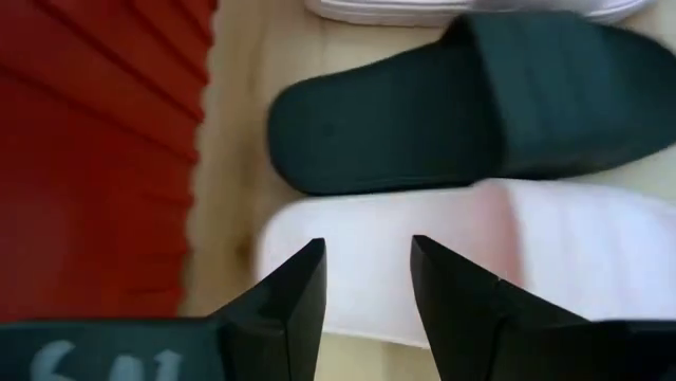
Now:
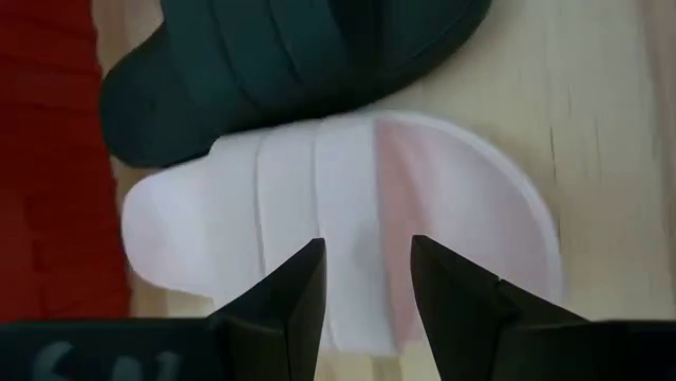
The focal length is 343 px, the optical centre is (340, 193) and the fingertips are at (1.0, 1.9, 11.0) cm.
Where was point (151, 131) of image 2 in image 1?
[323, 155]
